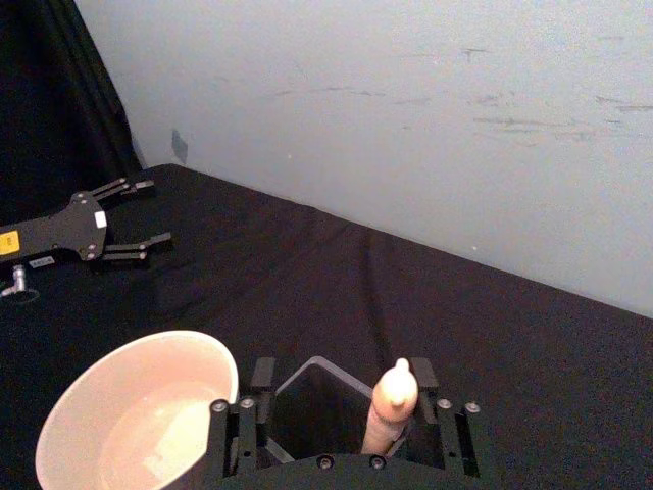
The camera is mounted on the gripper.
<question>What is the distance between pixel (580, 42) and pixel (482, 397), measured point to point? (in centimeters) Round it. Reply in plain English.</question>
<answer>Straight-line distance, pixel (580, 42) to pixel (482, 397): 28 centimeters.</answer>
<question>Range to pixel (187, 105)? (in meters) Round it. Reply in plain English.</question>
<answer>The estimated depth of pixel (187, 105) from the camera is 0.71 meters.</answer>
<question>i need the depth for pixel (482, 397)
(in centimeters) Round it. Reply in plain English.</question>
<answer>In camera coordinates, pixel (482, 397) has a depth of 31 centimeters.</answer>
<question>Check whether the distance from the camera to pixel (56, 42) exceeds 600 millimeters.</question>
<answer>Yes</answer>
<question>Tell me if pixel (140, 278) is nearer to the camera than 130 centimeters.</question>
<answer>Yes</answer>
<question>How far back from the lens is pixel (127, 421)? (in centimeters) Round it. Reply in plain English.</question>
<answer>Measured from the camera, pixel (127, 421) is 32 centimeters away.</answer>
